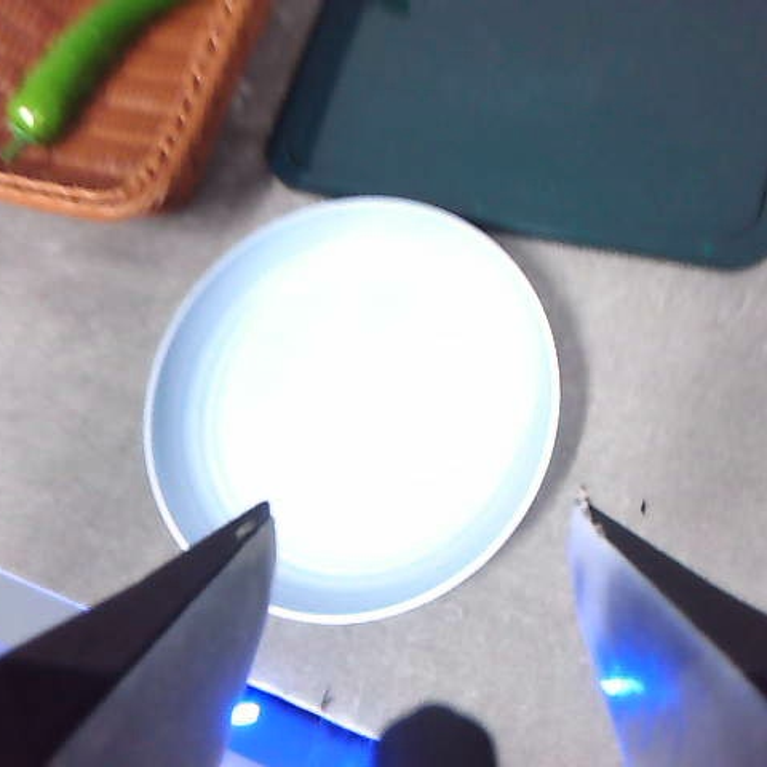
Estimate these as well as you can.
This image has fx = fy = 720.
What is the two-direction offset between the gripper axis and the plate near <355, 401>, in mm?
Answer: Left 34 mm / down 65 mm
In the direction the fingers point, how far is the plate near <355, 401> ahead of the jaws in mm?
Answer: About 221 mm
